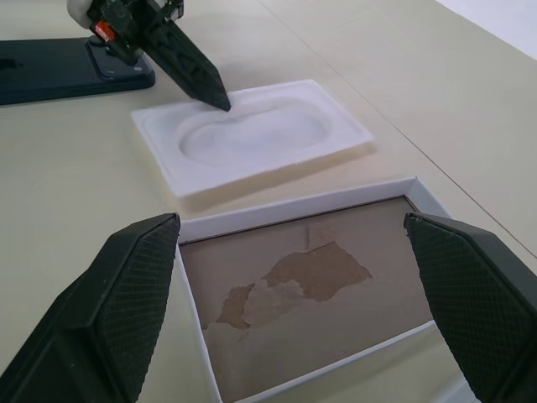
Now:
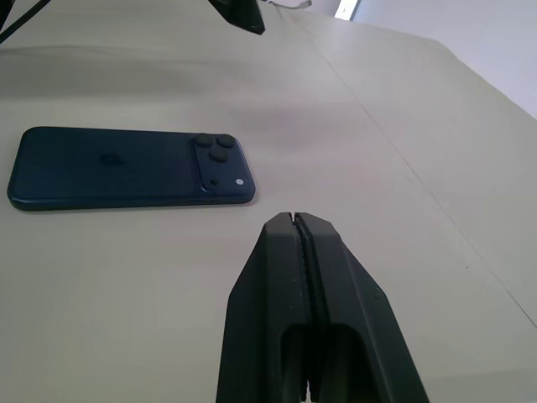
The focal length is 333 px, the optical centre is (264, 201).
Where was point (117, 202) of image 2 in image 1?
[15, 98]
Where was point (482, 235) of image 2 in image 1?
[361, 87]
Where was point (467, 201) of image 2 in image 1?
[351, 65]
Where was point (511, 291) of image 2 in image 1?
[382, 120]
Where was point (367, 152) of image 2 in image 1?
[259, 39]
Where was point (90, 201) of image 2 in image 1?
out of view
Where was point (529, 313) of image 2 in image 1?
[396, 132]
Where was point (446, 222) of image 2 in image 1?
[330, 81]
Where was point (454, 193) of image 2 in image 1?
[339, 61]
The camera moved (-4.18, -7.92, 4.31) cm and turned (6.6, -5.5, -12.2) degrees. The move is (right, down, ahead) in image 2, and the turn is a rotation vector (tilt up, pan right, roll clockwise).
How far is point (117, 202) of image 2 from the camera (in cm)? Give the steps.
In image 1: (15, 98)
Lens distortion: small
With the camera's turn undone = (15, 98) rotated by (-6.6, 5.5, 12.2) degrees = (89, 101)
Disparity in y = 101 - 202 = -101 px
Pixels from centre = 101 - 201 = -100 px
Depth = (focal length × move down - pixels from centre × move ahead) / disparity = (333 × (-7.92) - (-100) × 4.31) / (-101) = (-2637.36 - (-431)) / (-101) = -2206.36 / (-101) = 21.8 cm
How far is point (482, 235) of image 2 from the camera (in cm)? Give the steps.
In image 1: (361, 87)
Lens distortion: small
With the camera's turn undone = (361, 87) rotated by (-6.6, 5.5, 12.2) degrees = (412, 151)
Disparity in y = 151 - 235 = -84 px
Pixels from centre = 151 - 201 = -50 px
Depth = (focal length × move down - pixels from centre × move ahead) / disparity = (333 × (-7.92) - (-50) × 4.31) / (-84) = (-2637.36 - (-215.5)) / (-84) = -2421.86 / (-84) = 28.8 cm
